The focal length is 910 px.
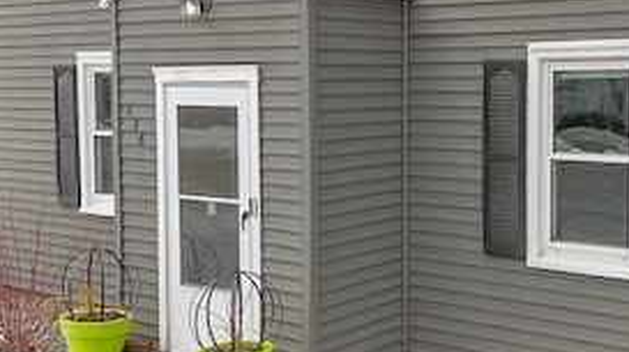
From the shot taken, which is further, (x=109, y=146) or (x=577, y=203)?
(x=109, y=146)

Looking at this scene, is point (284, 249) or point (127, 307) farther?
point (127, 307)

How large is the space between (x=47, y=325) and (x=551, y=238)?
4.59 meters

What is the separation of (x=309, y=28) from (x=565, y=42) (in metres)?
1.65

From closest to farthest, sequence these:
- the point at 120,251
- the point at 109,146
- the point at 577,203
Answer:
the point at 577,203 < the point at 120,251 < the point at 109,146

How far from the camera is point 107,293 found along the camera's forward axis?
8.62 metres

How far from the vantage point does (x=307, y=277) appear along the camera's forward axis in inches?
238

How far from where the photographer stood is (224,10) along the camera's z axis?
643 cm

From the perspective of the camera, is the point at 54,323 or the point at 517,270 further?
the point at 54,323

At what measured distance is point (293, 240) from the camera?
6124mm

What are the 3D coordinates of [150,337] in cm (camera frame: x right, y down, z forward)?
(-122, 123, 733)

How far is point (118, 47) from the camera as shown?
7272mm

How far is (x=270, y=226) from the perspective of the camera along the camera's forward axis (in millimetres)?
6270

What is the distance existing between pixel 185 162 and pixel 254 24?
4.09 feet

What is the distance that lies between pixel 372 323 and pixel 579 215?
1.68 meters

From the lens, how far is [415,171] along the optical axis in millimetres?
6641

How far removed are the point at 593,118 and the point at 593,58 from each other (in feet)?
1.28

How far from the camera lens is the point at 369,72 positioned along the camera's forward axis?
21.0 ft

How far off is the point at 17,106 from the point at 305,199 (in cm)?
530

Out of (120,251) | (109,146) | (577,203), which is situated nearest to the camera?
(577,203)

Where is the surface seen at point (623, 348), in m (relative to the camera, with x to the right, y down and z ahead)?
(1.95, 1.11, 5.60)

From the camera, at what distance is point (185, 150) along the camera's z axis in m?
6.90

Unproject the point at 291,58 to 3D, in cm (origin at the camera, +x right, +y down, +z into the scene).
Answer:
(-14, -76, 602)
